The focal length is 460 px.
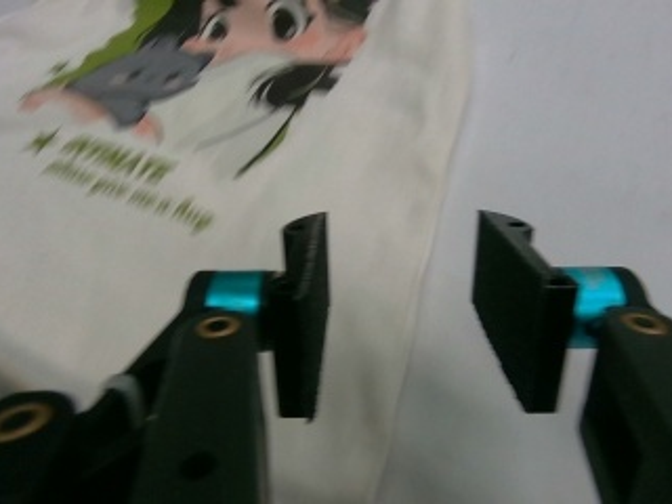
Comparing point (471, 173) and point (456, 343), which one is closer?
point (456, 343)

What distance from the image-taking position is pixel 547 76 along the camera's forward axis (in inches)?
8.04

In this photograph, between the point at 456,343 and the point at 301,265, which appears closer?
the point at 301,265

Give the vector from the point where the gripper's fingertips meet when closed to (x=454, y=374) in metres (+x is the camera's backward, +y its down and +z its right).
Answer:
(-0.017, 0.029, 0.019)

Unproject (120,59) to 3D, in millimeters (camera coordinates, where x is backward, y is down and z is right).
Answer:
(-262, -108, -121)

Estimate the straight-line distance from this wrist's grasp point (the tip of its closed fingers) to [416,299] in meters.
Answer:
0.04

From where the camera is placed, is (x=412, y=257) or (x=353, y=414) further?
(x=412, y=257)

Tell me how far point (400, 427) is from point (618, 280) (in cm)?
6.9

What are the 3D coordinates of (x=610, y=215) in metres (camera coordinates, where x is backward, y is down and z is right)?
(-0.154, -0.013, 0.096)

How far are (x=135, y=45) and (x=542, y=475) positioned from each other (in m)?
0.29

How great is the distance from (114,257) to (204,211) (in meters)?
0.04

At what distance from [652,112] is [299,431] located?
0.18 metres

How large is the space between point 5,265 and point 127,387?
0.15 m

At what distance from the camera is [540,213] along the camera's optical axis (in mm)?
159

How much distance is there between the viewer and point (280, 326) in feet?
0.27

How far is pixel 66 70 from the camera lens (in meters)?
0.26

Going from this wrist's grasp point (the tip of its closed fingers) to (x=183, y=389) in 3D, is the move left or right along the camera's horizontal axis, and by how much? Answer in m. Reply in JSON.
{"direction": "left", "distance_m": 0.034}

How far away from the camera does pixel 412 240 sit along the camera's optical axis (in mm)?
159

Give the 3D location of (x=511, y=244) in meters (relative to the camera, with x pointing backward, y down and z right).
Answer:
(-0.088, -0.001, 0.035)

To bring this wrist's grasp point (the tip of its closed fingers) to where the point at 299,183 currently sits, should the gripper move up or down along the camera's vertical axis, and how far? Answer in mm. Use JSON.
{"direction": "up", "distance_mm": 34}

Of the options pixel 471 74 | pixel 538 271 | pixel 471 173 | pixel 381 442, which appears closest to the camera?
pixel 538 271

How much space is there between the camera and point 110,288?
165mm

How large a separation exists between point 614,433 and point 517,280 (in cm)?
3.0

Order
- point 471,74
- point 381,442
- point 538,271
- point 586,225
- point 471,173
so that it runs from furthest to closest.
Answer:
point 471,74
point 471,173
point 586,225
point 381,442
point 538,271

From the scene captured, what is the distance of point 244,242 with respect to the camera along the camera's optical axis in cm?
17.0

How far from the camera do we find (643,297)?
0.08 meters

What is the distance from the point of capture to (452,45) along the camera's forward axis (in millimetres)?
230
